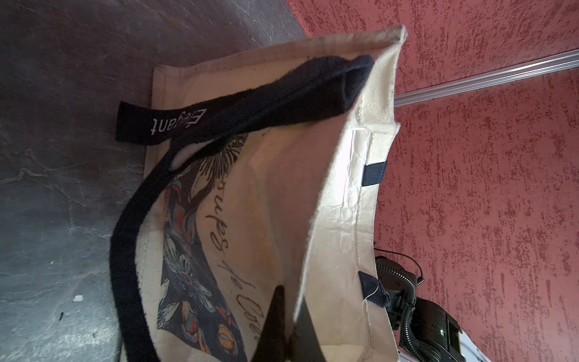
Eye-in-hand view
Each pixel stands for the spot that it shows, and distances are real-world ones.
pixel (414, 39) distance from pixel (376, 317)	0.688 metres
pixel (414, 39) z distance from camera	0.590 metres
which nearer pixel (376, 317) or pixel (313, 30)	pixel (376, 317)
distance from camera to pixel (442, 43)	0.593 metres
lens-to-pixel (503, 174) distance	0.648 metres
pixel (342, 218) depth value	0.293 metres
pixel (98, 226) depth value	0.194 metres
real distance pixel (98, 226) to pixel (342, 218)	0.279 metres
